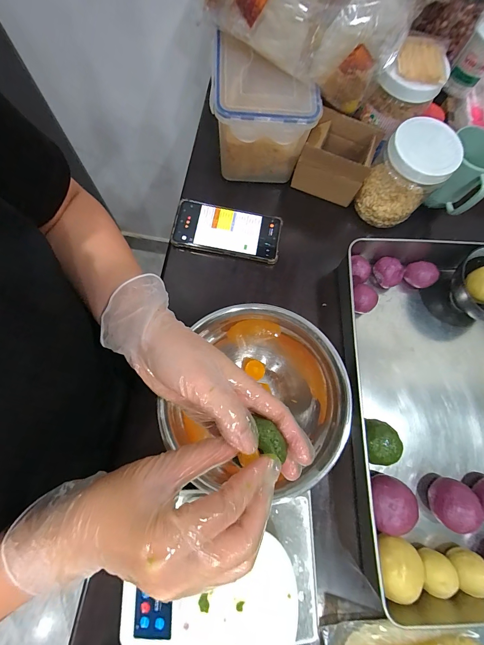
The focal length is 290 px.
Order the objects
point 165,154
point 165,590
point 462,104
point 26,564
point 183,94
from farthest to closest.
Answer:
point 165,154
point 183,94
point 462,104
point 26,564
point 165,590

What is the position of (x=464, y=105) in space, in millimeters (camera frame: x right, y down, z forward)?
(349, -340, 462)

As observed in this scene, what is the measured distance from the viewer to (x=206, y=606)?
0.29 metres

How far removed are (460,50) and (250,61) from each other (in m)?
0.28

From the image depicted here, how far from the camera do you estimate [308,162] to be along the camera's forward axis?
1.391 feet

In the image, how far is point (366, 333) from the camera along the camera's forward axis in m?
0.44

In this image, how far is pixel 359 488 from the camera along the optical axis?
14.51 inches

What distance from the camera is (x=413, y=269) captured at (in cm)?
44.4

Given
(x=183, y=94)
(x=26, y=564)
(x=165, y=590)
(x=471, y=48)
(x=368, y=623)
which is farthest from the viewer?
(x=183, y=94)

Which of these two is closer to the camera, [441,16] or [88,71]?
[441,16]

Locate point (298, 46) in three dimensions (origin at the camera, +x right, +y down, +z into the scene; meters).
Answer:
(0.068, -0.332, 0.355)

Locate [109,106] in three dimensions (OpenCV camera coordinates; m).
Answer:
(-0.293, -0.477, 0.652)

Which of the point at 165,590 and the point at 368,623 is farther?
the point at 368,623

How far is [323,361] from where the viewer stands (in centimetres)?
33.5

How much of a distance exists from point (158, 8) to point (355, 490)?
0.73 m

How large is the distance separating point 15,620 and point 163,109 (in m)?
1.53

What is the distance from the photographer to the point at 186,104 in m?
0.60

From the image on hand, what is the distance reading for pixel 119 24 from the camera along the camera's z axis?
19.20 inches

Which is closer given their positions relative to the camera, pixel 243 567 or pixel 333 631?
pixel 243 567

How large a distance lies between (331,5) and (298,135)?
121 millimetres

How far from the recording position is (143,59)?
535 millimetres

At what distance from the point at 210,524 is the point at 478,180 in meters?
0.54

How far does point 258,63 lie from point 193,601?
0.62 meters
